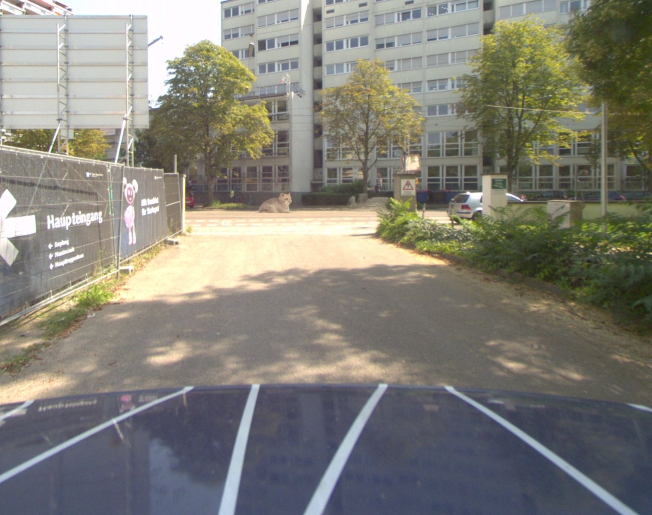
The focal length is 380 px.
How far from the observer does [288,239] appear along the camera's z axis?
12.5 metres

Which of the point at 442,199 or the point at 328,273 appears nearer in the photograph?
the point at 328,273

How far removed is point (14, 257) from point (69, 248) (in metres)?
1.22

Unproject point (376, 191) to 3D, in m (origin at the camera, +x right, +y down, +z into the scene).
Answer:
(4.74, -6.53, 38.21)

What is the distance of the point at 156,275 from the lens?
6896 millimetres

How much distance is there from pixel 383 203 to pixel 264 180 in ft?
45.2

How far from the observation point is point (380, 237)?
38.0ft

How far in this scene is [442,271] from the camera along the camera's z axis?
785 centimetres

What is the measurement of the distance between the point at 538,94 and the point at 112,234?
113 feet

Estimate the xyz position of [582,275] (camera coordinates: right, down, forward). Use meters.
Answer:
(2.94, 0.15, 5.16)

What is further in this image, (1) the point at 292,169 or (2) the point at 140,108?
(1) the point at 292,169

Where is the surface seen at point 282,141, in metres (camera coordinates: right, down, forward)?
(-5.63, -14.61, 46.04)

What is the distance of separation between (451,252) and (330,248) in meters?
3.20

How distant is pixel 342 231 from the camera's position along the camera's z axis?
53.1 feet

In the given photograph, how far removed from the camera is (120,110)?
10000 mm

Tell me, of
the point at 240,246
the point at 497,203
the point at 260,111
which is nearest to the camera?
the point at 240,246

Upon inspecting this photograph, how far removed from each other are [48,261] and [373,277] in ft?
17.4

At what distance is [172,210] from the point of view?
1107cm

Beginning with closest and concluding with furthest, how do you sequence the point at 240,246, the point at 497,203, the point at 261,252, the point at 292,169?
1. the point at 261,252
2. the point at 240,246
3. the point at 497,203
4. the point at 292,169

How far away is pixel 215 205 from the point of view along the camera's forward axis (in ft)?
101

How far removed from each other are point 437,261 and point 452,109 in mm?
39102

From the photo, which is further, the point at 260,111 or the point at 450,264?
the point at 260,111

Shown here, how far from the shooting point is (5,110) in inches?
365
